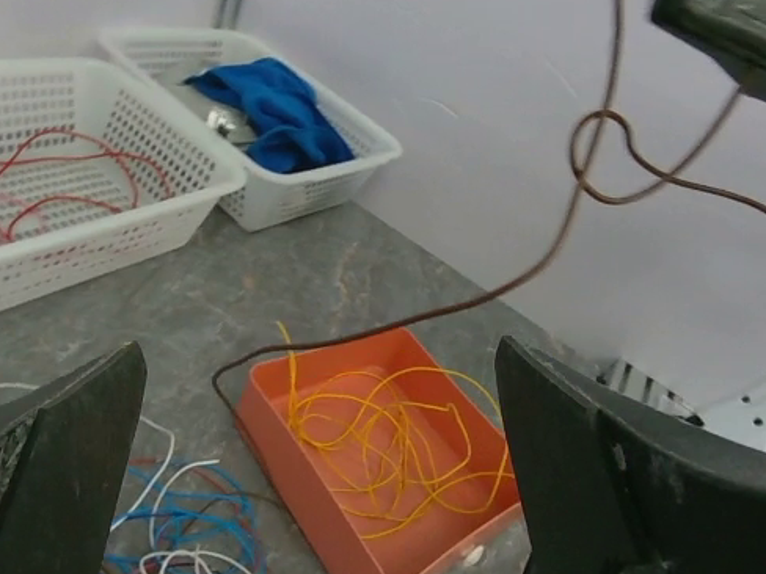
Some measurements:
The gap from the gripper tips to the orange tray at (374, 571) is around 30.1 cm.
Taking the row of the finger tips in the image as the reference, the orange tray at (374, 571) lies below it.
